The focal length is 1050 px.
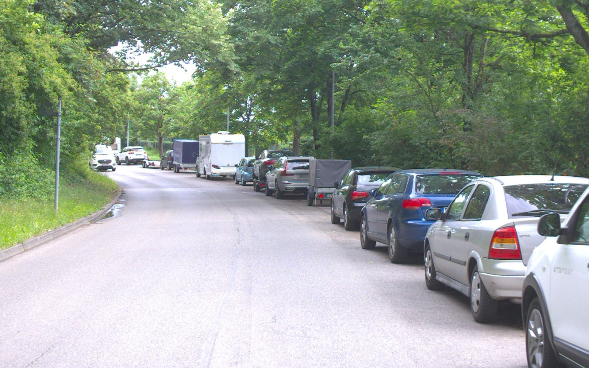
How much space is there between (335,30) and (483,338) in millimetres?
26762

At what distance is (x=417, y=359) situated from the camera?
27.7ft

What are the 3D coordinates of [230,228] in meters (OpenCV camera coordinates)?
(-1.42, 1.10, 24.12)

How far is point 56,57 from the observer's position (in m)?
23.1

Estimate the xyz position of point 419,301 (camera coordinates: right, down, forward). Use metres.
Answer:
(1.43, 1.37, 11.87)

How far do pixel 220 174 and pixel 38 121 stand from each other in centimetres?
3857

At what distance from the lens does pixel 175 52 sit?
4040 cm

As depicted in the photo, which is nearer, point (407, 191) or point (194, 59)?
point (407, 191)

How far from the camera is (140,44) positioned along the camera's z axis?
38.8m

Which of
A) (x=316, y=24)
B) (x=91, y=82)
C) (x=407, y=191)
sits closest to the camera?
(x=407, y=191)

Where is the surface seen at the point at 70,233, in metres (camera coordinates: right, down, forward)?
(-4.64, 1.11, 21.94)

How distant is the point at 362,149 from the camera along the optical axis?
40413 millimetres

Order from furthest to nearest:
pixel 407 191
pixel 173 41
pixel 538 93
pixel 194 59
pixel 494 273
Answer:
1. pixel 194 59
2. pixel 173 41
3. pixel 538 93
4. pixel 407 191
5. pixel 494 273

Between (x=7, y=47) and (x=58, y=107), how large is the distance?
492cm

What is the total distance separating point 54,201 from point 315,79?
66.9 feet

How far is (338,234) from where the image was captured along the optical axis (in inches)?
891

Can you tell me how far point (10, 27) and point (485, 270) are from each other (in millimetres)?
14251

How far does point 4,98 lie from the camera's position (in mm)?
22744

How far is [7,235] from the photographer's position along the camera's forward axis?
1777 centimetres

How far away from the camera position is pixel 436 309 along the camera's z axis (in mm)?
11258

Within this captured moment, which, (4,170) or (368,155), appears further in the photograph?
(368,155)

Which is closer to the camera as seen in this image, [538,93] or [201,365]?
[201,365]

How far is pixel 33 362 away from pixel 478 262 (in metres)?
4.27
